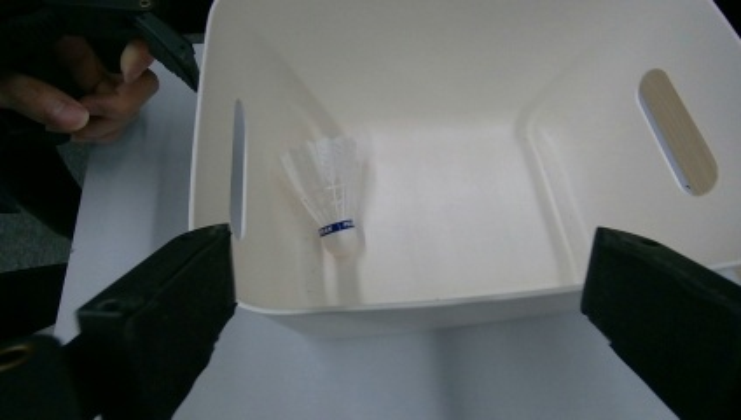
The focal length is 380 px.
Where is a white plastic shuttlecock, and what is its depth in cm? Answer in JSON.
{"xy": [320, 163], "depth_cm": 26.6}
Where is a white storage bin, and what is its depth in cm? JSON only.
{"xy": [483, 93], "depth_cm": 31.1}
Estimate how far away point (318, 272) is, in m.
0.282
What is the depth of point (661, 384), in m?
0.066
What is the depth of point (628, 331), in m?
0.072
